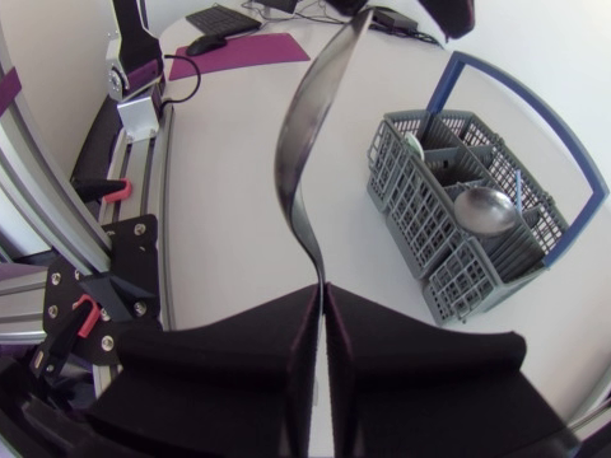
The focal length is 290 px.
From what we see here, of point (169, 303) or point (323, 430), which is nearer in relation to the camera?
point (323, 430)

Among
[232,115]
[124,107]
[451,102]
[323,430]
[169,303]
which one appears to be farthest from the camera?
[451,102]

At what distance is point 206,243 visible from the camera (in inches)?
12.82

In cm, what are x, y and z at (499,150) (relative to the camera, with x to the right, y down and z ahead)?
(24.2, -9.6, 29.4)

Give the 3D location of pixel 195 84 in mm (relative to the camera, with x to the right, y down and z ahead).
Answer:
(-247, -311, 545)

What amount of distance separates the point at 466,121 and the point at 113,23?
1.617 feet

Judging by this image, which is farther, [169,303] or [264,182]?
[264,182]

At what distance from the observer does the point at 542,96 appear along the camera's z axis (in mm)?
527

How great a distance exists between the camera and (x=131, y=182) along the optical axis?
324 mm

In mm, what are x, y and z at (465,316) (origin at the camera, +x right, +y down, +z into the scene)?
(145, 83, 229)

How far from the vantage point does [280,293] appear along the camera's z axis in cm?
29.7

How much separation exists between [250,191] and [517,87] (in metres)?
0.33

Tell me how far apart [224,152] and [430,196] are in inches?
11.93

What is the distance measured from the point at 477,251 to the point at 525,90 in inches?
5.70

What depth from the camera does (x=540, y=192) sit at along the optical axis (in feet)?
0.82

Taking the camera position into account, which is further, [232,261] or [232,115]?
[232,115]

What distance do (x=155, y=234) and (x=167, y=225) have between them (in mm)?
53

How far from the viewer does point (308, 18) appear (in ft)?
2.90

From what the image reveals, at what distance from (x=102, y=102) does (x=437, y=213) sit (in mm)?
2394

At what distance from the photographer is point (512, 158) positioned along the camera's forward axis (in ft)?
0.92

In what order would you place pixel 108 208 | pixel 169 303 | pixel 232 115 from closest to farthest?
pixel 169 303
pixel 108 208
pixel 232 115

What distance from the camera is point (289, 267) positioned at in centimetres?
31.5

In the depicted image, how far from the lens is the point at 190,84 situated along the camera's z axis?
1.791 ft
